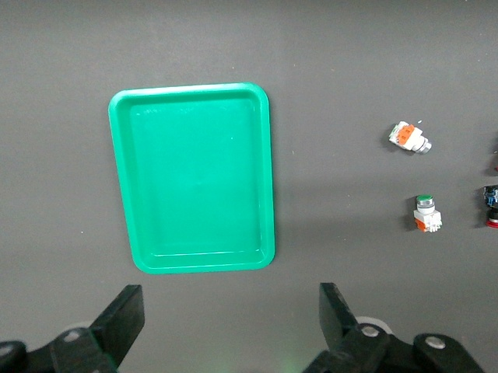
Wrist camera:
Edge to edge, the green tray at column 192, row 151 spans 26.0 centimetres.
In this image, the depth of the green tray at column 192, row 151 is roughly 53.5 centimetres.
